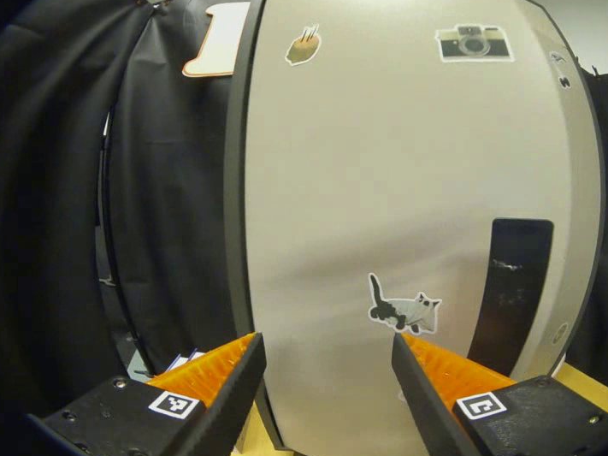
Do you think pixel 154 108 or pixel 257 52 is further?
pixel 154 108

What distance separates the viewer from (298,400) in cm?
26.1

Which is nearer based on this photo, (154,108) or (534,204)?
(534,204)

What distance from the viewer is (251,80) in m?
0.226

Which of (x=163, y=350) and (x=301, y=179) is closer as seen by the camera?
(x=301, y=179)

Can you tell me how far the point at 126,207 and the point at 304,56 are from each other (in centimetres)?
55.7

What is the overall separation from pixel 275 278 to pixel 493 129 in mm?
217

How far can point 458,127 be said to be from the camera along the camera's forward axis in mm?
145

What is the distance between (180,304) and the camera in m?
0.624

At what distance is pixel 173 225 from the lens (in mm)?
594

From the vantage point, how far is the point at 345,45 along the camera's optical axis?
0.589 feet

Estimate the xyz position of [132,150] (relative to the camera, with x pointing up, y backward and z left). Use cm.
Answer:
(20.3, -53.8, 41.4)

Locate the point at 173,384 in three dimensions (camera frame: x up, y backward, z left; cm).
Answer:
(-7.1, -8.4, 5.4)

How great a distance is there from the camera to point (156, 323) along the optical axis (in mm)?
596

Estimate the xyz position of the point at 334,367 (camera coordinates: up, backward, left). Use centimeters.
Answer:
(-15.1, -22.8, -2.6)

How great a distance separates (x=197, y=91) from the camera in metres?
0.539

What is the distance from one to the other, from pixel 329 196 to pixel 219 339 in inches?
24.96

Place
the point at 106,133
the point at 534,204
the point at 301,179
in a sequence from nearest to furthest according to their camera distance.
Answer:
the point at 534,204 → the point at 301,179 → the point at 106,133

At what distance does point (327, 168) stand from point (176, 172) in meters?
0.499

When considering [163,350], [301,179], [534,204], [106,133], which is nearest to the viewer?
[534,204]

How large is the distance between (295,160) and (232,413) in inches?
7.77

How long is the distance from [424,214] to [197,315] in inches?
25.37

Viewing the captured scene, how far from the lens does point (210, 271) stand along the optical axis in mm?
626
